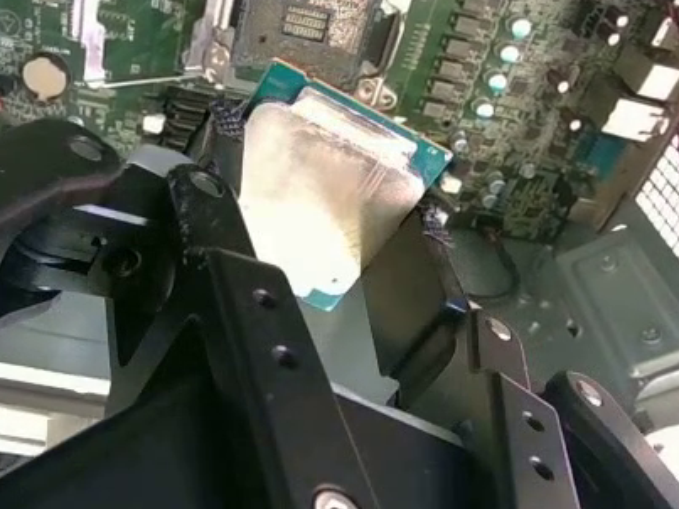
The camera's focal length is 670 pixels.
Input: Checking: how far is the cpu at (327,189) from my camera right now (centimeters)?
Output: ~14.6 cm
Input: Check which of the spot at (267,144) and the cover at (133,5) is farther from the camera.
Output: the cover at (133,5)
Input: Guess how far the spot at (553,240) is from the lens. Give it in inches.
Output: ~14.8 in
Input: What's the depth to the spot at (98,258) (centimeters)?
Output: ~10.2 cm
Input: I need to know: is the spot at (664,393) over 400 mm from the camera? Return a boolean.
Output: false
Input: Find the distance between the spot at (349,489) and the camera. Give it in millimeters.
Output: ~66 mm
